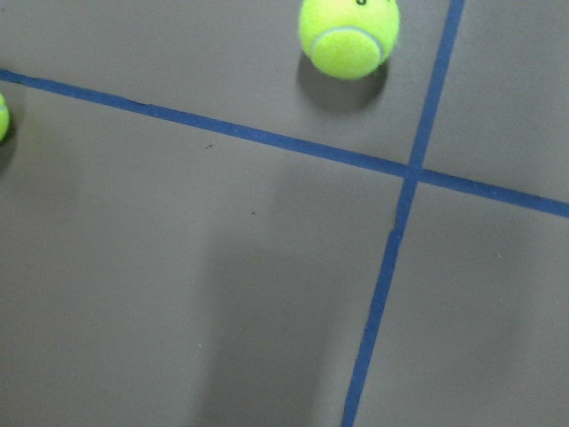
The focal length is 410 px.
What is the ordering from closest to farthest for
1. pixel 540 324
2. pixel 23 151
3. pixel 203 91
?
pixel 540 324 → pixel 203 91 → pixel 23 151

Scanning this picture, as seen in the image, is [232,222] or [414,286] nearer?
[414,286]

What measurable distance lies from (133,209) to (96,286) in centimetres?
7.1

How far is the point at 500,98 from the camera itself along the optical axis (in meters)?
0.301

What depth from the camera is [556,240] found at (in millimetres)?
291

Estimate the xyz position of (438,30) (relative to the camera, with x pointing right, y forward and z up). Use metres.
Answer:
(0.116, 0.310, 0.137)

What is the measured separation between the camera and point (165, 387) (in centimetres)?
32.9

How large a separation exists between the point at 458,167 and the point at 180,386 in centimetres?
27.3

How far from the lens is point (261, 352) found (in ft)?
1.045

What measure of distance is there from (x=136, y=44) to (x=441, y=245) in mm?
297

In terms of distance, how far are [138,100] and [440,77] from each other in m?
0.243

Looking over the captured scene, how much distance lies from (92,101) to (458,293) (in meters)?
0.333

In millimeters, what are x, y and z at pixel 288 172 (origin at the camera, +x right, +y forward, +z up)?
(2, 323, 31)

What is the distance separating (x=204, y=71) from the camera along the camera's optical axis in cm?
33.8

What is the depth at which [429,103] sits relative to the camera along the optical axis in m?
0.308

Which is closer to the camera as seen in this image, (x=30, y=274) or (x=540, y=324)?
(x=540, y=324)

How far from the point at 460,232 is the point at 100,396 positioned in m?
0.313

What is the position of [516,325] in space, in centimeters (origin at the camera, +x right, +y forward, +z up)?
(16.5, 29.2, -8.0)

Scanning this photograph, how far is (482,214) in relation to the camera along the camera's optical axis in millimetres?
300

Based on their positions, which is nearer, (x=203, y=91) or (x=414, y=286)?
(x=414, y=286)

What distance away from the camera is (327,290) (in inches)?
12.34

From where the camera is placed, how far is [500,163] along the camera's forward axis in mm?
299

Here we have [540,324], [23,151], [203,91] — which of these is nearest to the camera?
[540,324]
